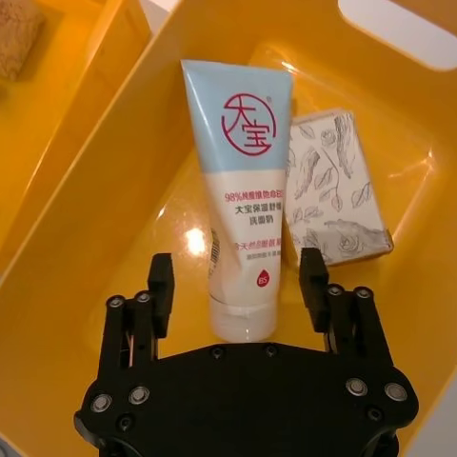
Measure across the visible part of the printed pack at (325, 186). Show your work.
Real size ≈ 9.1 cm
Endpoints: (305, 117), (348, 261)
Size in pixels = √((348 - 305)² + (261 - 117)²) = 150 px
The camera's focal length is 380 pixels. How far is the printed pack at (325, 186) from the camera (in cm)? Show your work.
Distance = focal length × real size / size in pixels = 380 × 9.1 / 150 = 23.1 cm
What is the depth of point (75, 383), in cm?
23.5
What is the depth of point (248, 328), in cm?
21.4
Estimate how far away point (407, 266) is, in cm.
26.1
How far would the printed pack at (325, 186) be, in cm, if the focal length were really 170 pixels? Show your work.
Distance = focal length × real size / size in pixels = 170 × 9.1 / 150 = 10.3 cm
